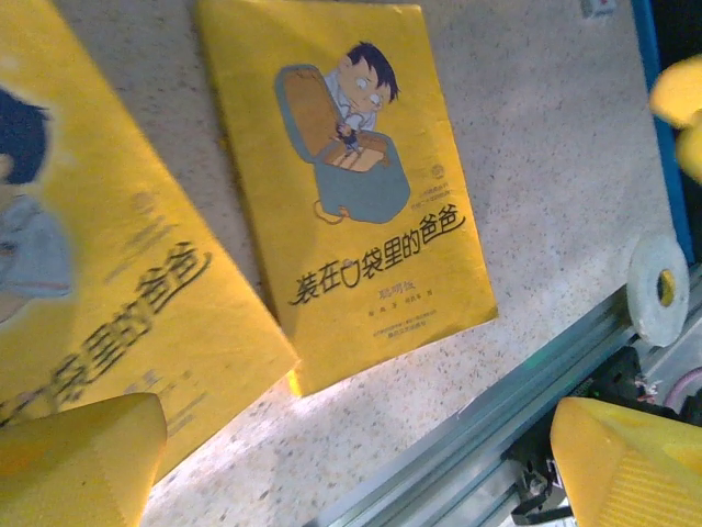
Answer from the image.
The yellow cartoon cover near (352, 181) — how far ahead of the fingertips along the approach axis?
6.8in.

